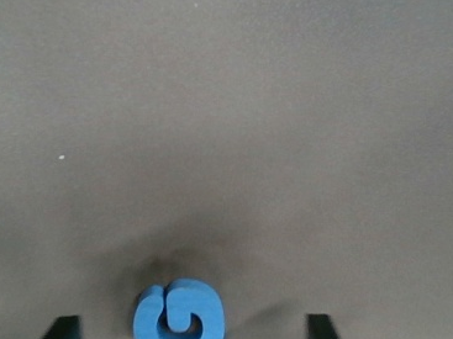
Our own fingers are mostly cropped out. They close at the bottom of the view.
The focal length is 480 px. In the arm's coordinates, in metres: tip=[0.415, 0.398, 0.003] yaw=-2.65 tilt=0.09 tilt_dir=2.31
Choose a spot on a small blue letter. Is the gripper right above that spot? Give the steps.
Small blue letter: at (179, 326)
Spot straight below the gripper: (193, 330)
Error right in the image ≈ -0.005 m
Error up in the image ≈ 0.003 m
Image right, in the arm's axes = (cos(yaw), sin(yaw)) = (cos(-2.65), sin(-2.65)) = (-0.882, -0.472)
Image up, in the arm's axes = (-sin(yaw), cos(yaw)) = (0.472, -0.882)
Move = error right × image right + error up × image up = -0.005 × (-0.882, -0.472) + 0.003 × (0.472, -0.882) = (0.006, 0.000) m
Goal = tip + move = (0.415, 0.398) + (0.006, 0.000) = (0.421, 0.398) m
Length of the move = √(0.006² + 0.000²) = 0.006 m
Lined up (within 0.02 m)? 0.006 < 0.02, so yes
